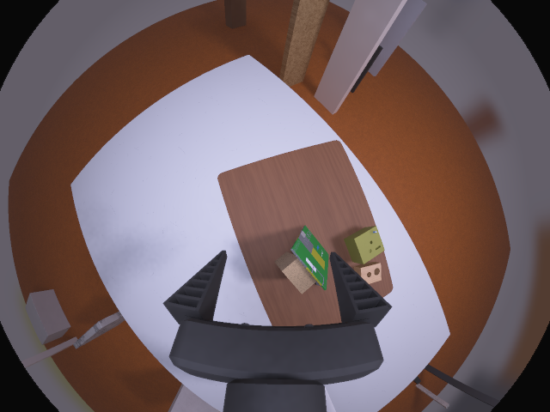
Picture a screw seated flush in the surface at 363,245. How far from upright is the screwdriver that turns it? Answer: approximately 1°
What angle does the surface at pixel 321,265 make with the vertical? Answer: approximately 29°
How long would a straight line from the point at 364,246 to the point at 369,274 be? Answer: approximately 9 cm
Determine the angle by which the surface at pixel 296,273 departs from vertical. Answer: approximately 90°
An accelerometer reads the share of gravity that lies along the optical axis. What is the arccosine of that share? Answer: approximately 12°
